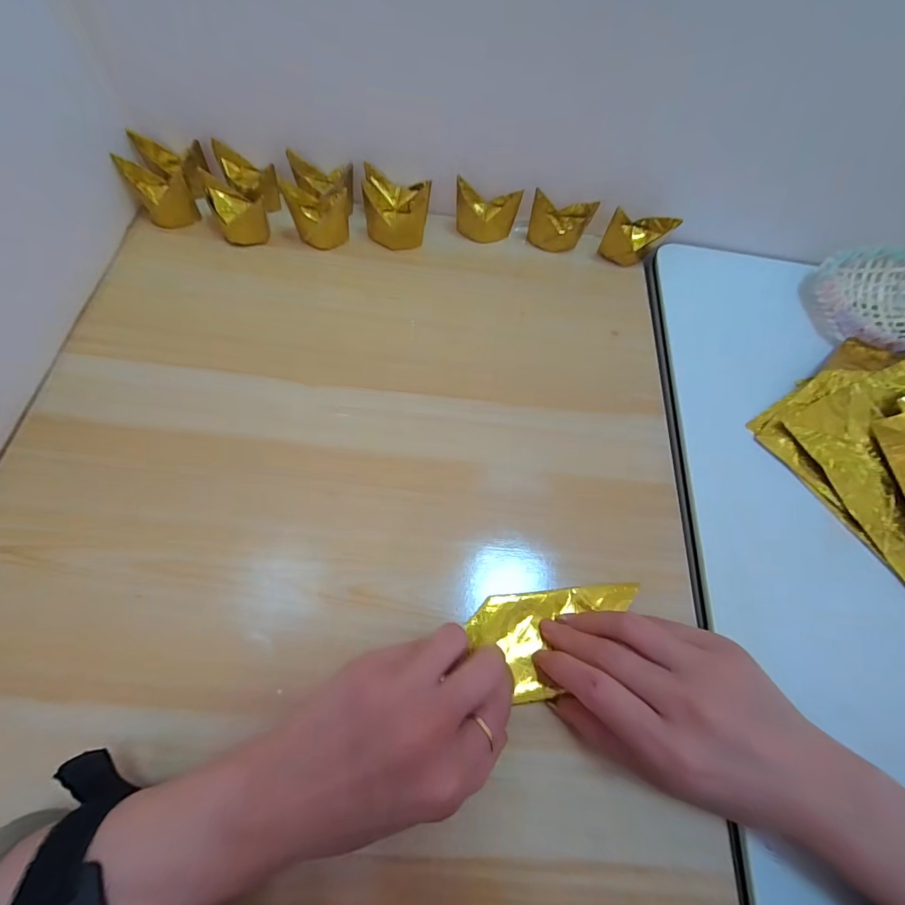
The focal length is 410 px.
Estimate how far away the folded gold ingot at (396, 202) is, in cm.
36.9
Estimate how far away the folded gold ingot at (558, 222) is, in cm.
37.8
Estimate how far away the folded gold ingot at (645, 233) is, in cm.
37.3
